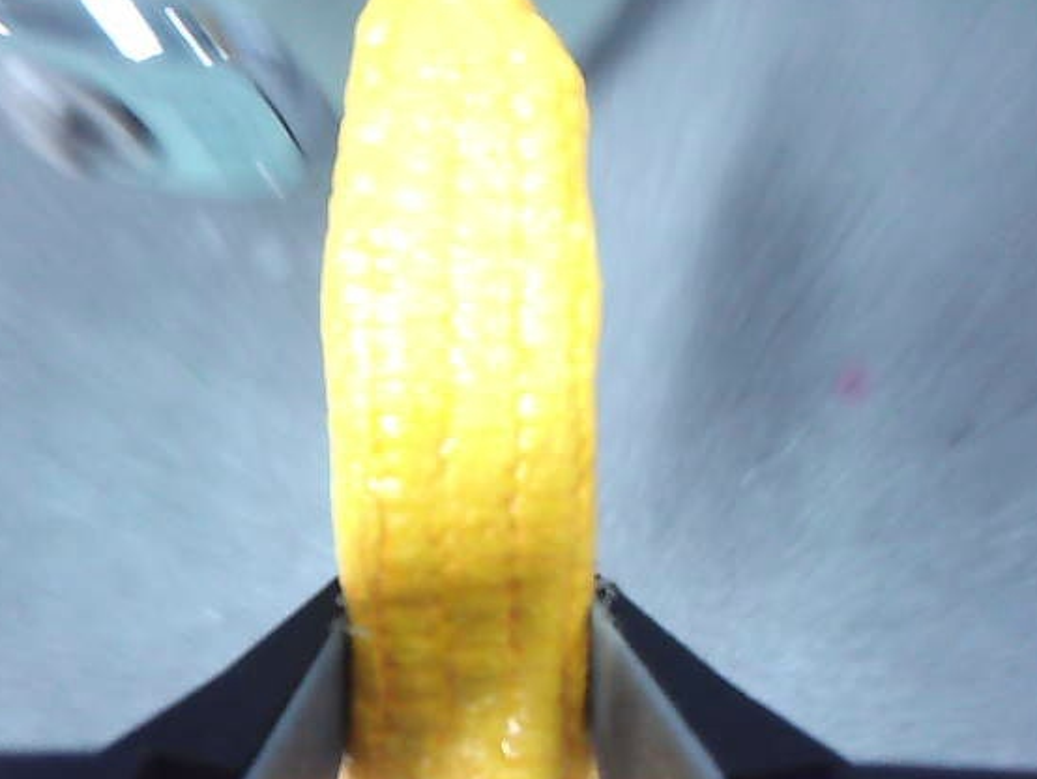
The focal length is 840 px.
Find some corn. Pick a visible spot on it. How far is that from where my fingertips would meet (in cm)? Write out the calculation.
Where the fingertips would meet: pixel (480, 598), depth ≈ 13.4 cm
Corn: pixel (459, 317), depth ≈ 10.3 cm
Forward = object depth − fingertip depth = 10.3 − 13.4 = -3.1 cm
Right of the fingertips ≈ -0.3 cm
Down from the fingertips ≈ -4.0 cm
Distance = √(forward² + right² + down²) = √((-3.1)² + (-0.3)² + (-4.0)²) = 5.1 cm
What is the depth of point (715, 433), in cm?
28.4
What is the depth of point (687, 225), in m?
0.29
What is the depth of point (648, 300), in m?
0.29
